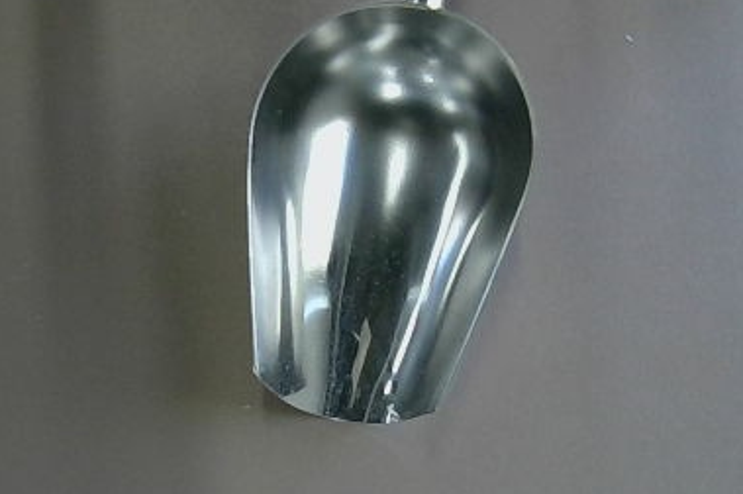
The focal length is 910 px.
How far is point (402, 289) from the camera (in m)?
0.322
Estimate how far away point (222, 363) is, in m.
0.344
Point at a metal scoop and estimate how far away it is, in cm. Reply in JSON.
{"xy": [391, 134], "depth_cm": 31.4}
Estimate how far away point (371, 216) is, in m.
0.321
